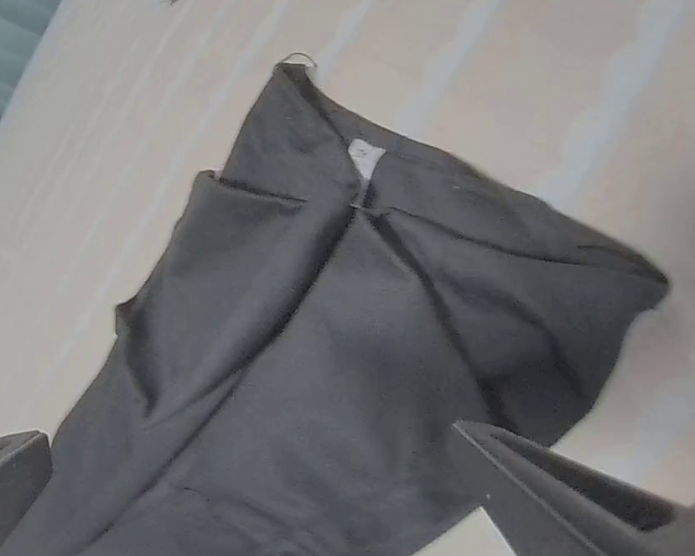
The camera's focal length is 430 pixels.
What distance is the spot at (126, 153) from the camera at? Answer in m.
Approx. 0.361m
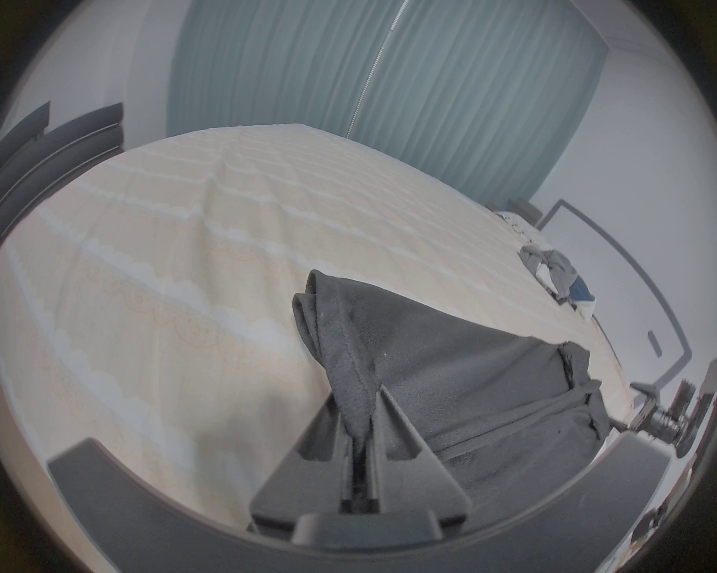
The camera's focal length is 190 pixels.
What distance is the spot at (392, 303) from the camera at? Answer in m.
Approx. 0.142m
